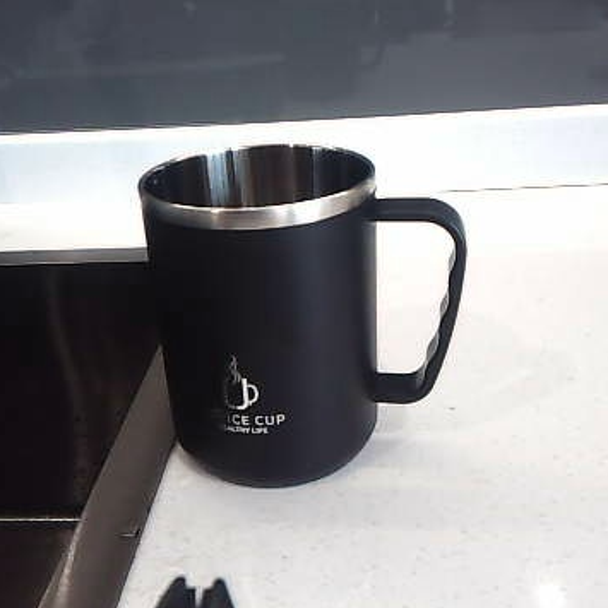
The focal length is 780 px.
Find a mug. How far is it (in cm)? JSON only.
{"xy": [259, 230], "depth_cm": 23.9}
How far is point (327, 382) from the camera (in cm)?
27.0
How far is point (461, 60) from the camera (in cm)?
56.6
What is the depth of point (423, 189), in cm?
58.8
